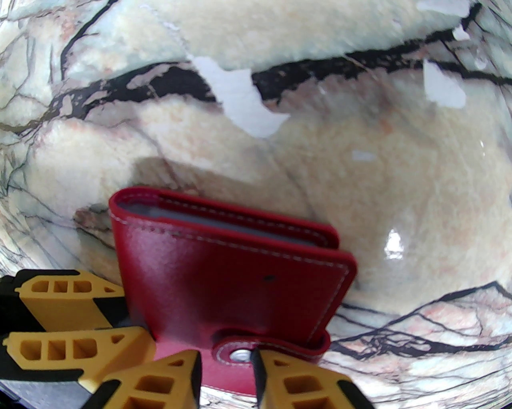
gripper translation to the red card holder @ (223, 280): 0.5 centimeters left; 3.1 centimeters up; 0.0 centimeters forward
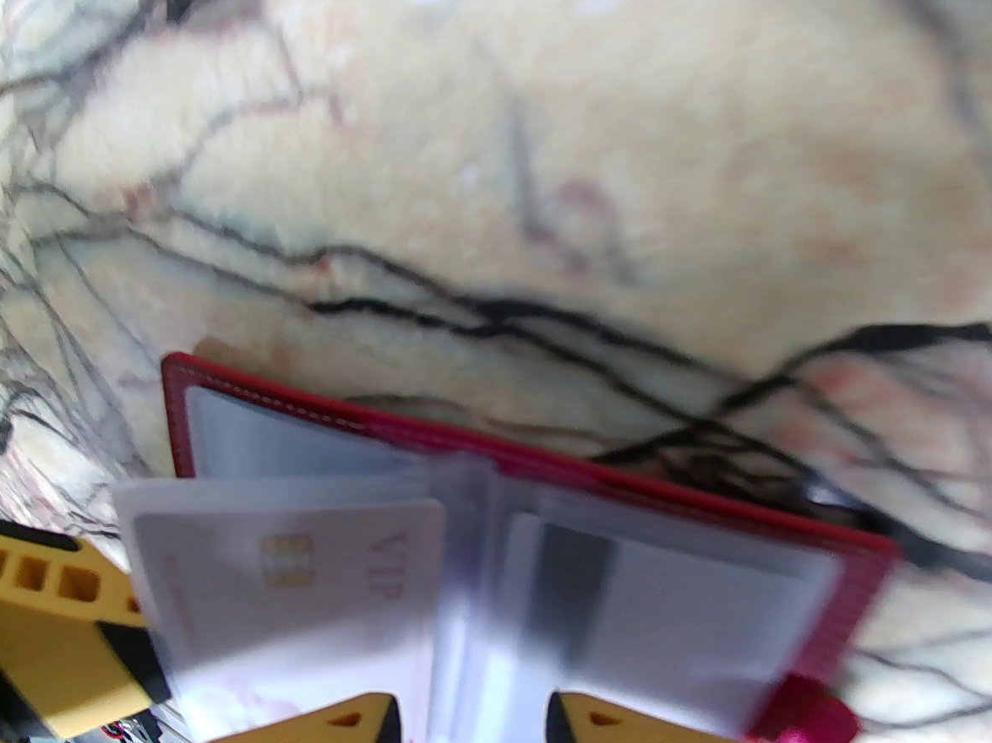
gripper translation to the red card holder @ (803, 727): 6.6 centimeters right; 1.8 centimeters down; 1.3 centimeters back
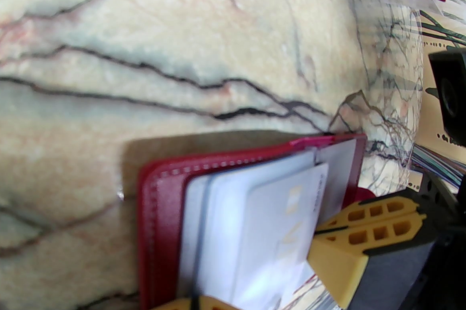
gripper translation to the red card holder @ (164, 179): 0.2 centimeters left; 5.1 centimeters up; 0.3 centimeters back
